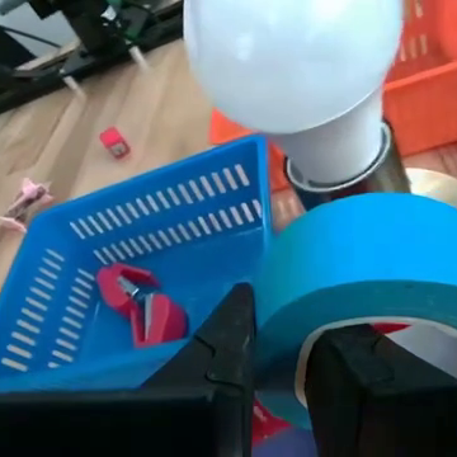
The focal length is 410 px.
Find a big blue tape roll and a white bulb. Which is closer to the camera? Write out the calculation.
Big blue tape roll: pixel (386, 258), depth: about 7.5 cm
White bulb: pixel (292, 56), depth: about 9.7 cm
Depths: 7.5 < 9.7
Closer to the camera: big blue tape roll
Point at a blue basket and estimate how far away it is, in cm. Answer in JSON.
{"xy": [177, 222], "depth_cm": 25.1}
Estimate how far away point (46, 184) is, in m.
0.410
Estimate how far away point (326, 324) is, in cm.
7.9
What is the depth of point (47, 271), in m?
0.242
